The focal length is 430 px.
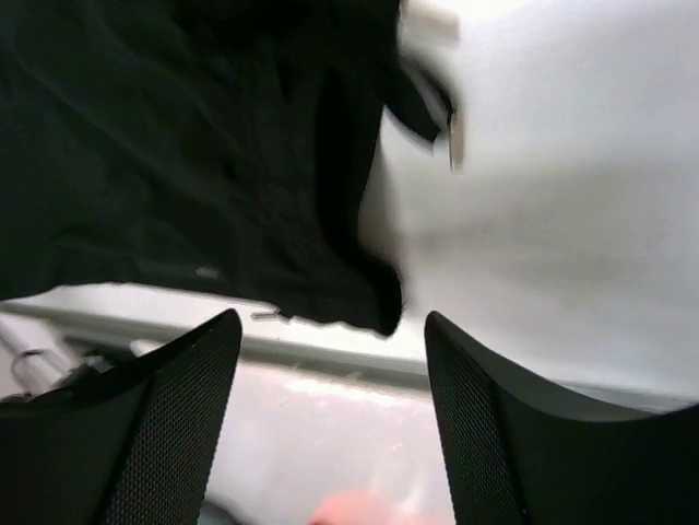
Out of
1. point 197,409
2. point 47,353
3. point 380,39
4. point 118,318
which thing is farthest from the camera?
point 47,353

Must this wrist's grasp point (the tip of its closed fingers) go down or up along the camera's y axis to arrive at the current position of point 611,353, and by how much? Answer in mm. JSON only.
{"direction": "down", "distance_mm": 24}

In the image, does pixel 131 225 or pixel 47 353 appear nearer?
pixel 131 225

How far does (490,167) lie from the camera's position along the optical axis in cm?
17.1

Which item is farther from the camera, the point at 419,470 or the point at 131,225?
the point at 419,470

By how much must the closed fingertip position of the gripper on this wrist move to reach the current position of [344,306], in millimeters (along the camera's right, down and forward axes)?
(3, 3, 79)

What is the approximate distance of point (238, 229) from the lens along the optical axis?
0.24 metres

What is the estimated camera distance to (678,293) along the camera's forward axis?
0.552 feet

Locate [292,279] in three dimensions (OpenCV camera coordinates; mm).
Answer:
(-32, 6, 237)

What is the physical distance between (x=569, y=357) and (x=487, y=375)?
0.15 metres

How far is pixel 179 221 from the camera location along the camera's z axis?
26.8 centimetres

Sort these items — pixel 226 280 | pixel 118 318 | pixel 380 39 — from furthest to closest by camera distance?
pixel 118 318 → pixel 226 280 → pixel 380 39

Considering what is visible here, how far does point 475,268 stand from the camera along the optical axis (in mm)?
206

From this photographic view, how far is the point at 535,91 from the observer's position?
14.6cm

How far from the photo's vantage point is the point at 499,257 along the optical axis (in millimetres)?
196

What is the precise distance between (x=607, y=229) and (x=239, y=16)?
164mm

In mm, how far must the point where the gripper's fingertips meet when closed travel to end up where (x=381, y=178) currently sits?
78

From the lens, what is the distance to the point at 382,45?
0.510 feet

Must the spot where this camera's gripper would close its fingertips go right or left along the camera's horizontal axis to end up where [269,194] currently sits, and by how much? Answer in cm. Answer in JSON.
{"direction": "left", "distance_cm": 3.2}

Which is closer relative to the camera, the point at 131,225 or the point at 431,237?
the point at 431,237

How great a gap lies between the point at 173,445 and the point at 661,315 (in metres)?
0.19

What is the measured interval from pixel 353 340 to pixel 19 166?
278 mm

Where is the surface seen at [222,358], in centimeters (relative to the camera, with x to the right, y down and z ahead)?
(-3.8, 2.7, 12.8)

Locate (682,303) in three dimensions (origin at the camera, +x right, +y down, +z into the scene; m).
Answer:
(0.134, 0.014, 0.170)

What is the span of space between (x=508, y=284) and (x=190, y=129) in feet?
0.57

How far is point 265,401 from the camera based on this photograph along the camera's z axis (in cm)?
41.5

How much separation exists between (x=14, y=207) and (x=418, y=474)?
15.80 inches
